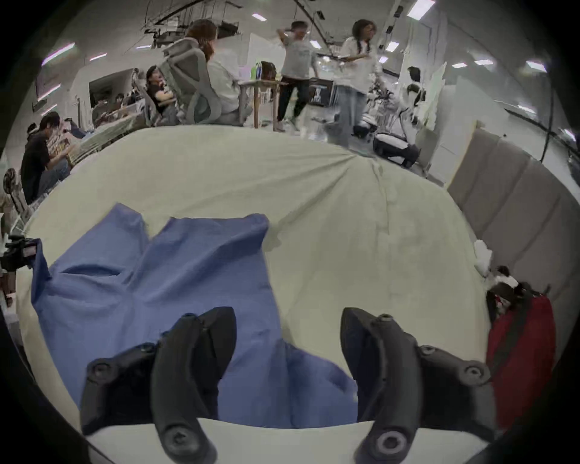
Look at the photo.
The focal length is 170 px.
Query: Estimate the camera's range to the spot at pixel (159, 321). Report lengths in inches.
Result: The depth is 5.5 inches.
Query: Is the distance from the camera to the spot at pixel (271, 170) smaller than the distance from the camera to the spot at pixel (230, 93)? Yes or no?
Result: yes
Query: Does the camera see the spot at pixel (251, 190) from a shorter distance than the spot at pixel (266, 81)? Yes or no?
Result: yes
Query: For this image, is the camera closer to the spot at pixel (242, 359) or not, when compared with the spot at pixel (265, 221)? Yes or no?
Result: yes
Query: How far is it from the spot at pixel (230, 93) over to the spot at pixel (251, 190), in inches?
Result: That's roughly 43.3 inches.
